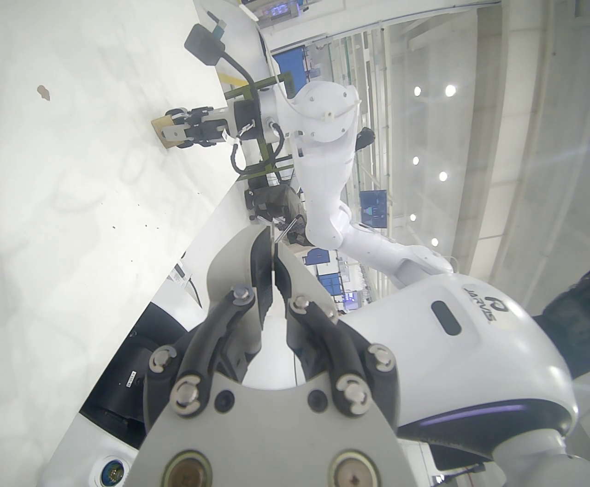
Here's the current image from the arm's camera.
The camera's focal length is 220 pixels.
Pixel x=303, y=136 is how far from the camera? 0.3 m
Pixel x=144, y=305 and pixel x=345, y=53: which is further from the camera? pixel x=345, y=53
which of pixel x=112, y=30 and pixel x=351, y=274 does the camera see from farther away pixel x=351, y=274
